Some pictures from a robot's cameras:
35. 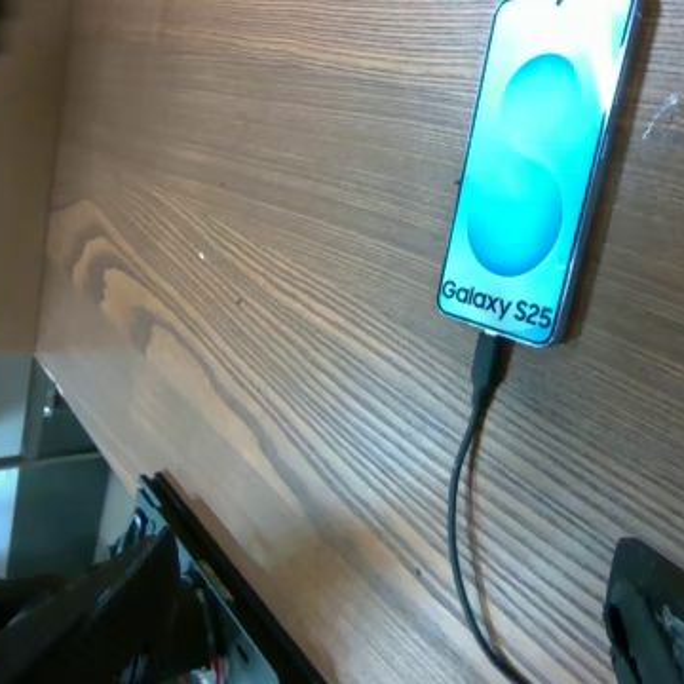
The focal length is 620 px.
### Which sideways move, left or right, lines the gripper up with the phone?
Right.

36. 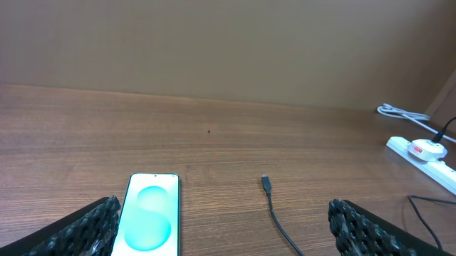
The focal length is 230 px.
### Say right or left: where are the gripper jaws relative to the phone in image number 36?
Right.

